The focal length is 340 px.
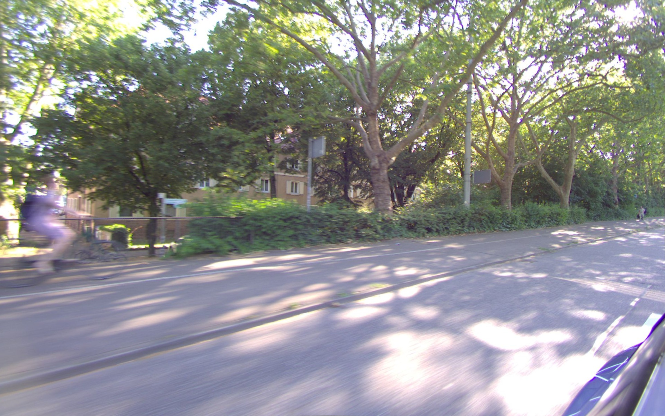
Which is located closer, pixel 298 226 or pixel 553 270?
pixel 553 270

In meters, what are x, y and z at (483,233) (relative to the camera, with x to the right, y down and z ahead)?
(7.71, 1.41, 17.01)

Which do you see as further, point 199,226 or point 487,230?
point 487,230

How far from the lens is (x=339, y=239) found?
12408 millimetres

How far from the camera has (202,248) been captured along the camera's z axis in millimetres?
8847

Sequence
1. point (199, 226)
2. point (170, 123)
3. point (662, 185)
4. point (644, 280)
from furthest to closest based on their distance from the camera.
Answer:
point (662, 185), point (170, 123), point (199, 226), point (644, 280)

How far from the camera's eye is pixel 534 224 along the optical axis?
887 inches

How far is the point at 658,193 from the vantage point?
5671cm

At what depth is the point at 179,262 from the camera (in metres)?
7.74

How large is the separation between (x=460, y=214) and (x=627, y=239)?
7.96 m

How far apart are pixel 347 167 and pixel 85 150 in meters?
21.2

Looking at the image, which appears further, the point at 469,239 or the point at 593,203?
the point at 593,203

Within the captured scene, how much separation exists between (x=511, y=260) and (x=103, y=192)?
2017 centimetres

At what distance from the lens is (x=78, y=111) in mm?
19148

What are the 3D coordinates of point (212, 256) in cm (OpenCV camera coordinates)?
(-292, 127, 868)

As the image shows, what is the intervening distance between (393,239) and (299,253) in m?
4.98

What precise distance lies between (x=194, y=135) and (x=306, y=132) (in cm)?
698

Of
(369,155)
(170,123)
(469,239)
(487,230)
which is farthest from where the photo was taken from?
(170,123)

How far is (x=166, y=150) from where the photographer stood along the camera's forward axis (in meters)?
15.7

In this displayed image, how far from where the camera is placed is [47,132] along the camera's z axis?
16.5 metres

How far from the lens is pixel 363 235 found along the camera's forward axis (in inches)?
520

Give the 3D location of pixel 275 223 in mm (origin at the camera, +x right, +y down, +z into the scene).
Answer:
(-1581, 574, 10436)

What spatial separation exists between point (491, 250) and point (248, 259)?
8.15 m
